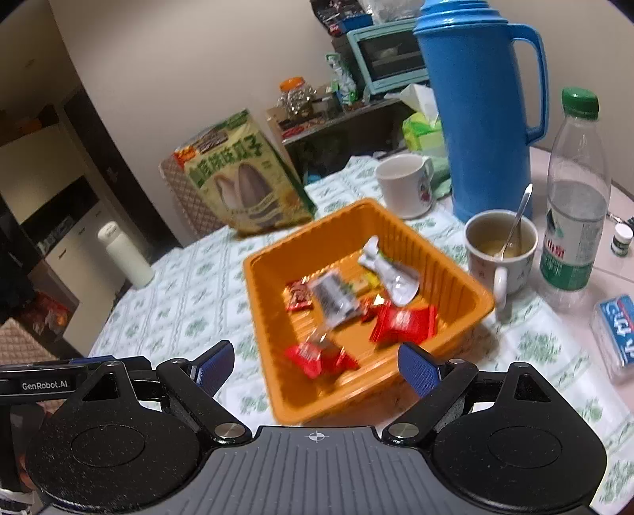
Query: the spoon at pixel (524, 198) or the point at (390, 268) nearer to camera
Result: the spoon at pixel (524, 198)
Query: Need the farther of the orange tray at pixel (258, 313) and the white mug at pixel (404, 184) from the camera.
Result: the white mug
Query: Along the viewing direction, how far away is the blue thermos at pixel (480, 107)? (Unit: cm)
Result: 26.3 cm
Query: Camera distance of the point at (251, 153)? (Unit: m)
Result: 0.472 m
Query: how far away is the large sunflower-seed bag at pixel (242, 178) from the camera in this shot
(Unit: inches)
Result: 20.1 in
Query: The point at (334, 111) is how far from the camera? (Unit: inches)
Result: 40.8 in
